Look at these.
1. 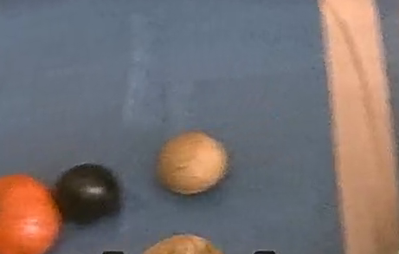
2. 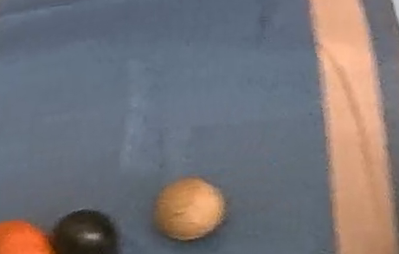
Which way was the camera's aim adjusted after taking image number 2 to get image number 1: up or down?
down
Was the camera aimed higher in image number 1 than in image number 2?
no
